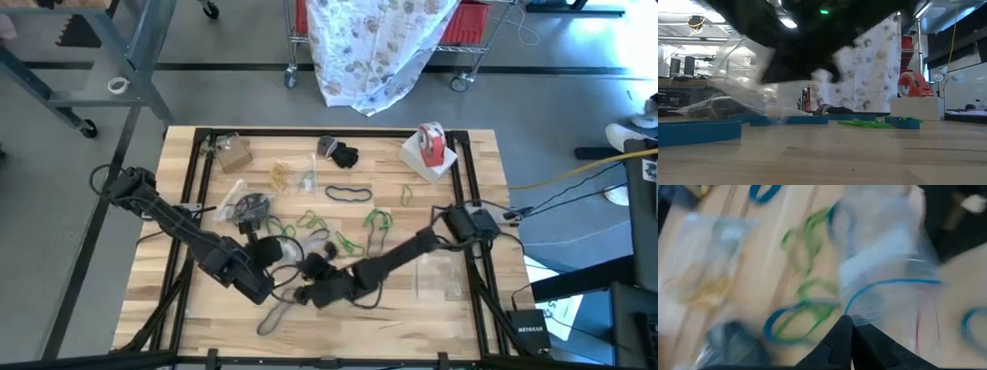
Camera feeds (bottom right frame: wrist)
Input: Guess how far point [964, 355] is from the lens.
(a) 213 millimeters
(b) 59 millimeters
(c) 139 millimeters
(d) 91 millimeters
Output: (a)
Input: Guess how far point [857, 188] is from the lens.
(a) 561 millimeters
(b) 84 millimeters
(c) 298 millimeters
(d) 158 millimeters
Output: (c)
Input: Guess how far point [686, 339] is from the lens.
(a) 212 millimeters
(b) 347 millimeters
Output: (b)
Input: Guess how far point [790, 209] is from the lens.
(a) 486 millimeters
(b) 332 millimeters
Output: (b)
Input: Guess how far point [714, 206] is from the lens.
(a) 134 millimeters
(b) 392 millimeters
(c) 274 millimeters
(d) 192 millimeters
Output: (b)
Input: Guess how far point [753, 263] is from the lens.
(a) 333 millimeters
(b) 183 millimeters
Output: (a)
